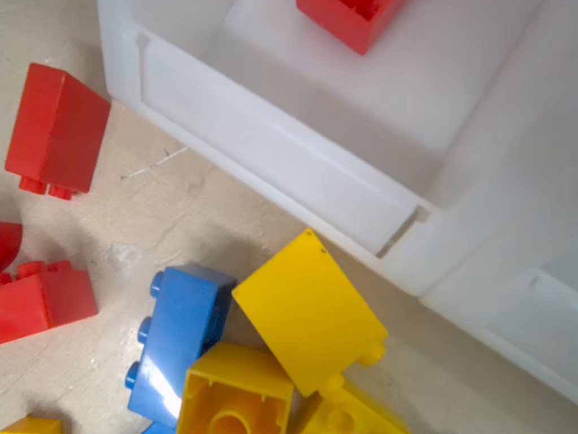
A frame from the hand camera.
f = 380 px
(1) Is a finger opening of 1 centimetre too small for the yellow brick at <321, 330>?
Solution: yes
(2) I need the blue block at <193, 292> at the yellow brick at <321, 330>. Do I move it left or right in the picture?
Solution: right
